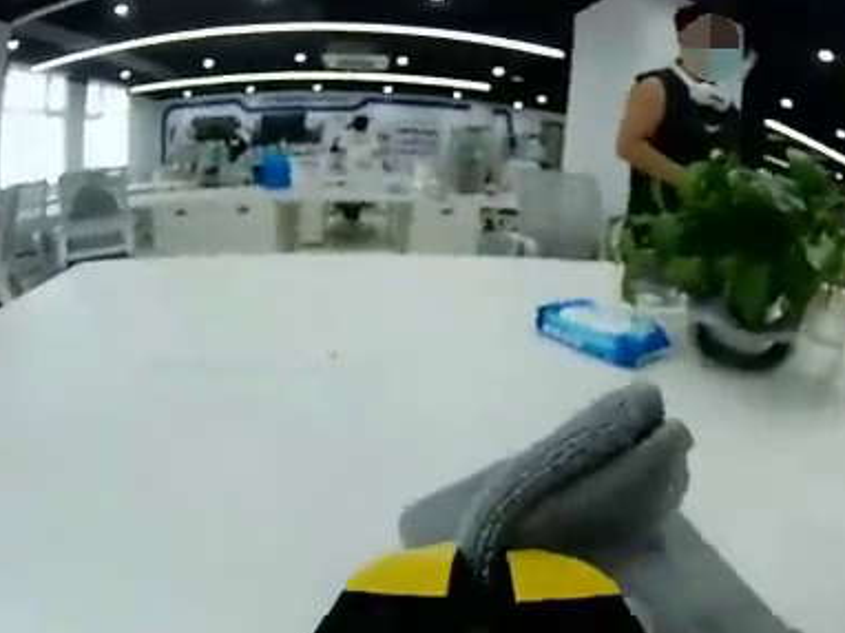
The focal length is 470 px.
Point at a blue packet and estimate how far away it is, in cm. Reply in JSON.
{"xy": [609, 333], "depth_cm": 58.4}
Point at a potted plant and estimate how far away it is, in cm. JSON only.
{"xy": [750, 244], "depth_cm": 51.4}
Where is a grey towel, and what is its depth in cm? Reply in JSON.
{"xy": [593, 494], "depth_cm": 11.0}
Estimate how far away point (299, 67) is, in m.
5.05
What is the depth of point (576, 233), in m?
2.47
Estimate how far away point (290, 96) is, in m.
5.22
